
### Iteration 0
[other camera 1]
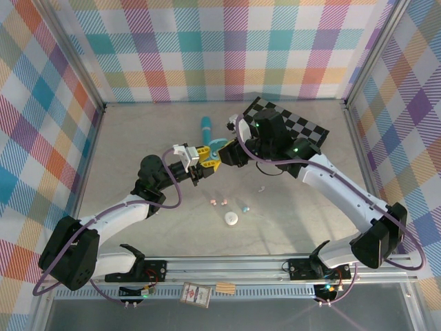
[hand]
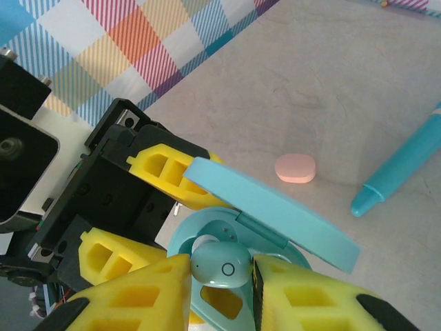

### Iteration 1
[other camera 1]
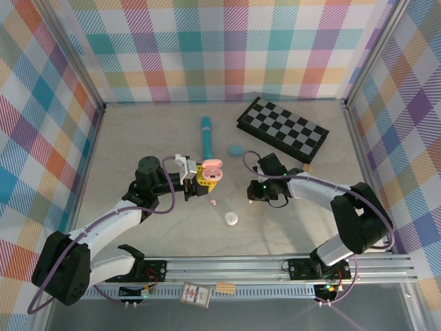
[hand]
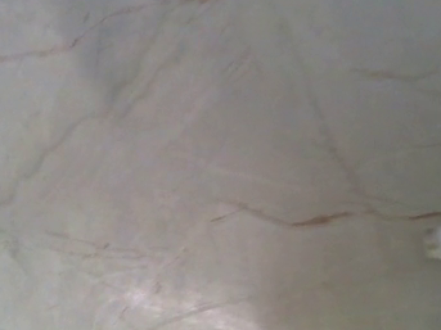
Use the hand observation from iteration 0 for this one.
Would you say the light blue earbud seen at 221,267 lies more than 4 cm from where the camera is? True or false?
true

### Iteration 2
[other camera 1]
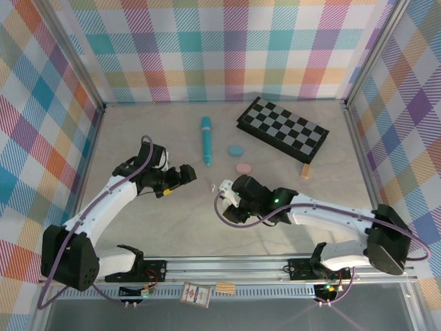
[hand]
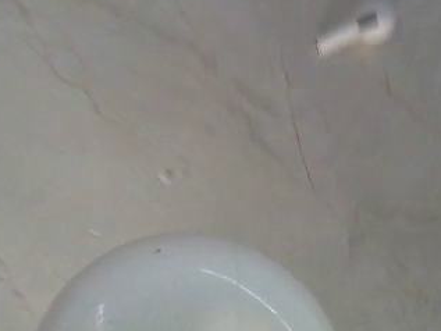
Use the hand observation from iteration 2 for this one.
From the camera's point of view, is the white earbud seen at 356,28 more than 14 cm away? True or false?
true
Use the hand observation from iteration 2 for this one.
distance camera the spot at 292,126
21.5 cm
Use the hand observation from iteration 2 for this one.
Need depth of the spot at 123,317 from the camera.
7.4 cm
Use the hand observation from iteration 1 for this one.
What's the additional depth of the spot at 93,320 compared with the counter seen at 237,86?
2.3 cm
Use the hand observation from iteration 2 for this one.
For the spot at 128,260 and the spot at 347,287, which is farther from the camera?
the spot at 347,287
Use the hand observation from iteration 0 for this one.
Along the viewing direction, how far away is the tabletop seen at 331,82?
47.8 cm
